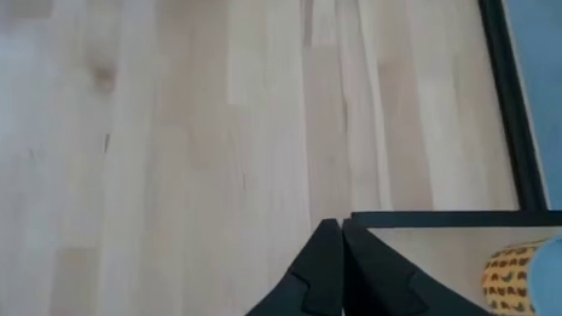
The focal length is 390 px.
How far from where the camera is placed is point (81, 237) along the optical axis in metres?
0.440

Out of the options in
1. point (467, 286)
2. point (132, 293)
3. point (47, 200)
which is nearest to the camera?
point (467, 286)

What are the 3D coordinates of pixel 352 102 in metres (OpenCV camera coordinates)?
(0.089, -0.068, 0.484)

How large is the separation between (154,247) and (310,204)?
0.180 metres

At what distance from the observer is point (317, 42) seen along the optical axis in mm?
513

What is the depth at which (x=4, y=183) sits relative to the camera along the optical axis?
0.463 m

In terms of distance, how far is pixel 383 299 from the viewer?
2.46 inches

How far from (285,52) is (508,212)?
1.113 ft

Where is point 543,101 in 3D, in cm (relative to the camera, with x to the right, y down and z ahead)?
(96.1, -20.8, 139.6)

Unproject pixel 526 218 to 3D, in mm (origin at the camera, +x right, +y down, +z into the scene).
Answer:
(166, 41, 256)

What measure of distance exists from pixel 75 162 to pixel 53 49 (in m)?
0.164

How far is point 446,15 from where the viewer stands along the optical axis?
52.1 cm

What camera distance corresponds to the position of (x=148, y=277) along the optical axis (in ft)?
1.390

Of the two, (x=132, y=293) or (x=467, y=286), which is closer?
(x=467, y=286)

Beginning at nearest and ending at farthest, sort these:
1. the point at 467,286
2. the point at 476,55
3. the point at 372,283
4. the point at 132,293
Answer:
the point at 372,283
the point at 467,286
the point at 132,293
the point at 476,55

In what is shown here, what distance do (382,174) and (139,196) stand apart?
11.10 inches

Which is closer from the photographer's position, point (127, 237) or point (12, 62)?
point (127, 237)

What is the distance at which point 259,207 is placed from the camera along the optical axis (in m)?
0.445

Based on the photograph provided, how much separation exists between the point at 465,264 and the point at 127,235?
347 mm

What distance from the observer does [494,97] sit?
480 millimetres

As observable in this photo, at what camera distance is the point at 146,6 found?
538 mm

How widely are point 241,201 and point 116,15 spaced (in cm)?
30.8
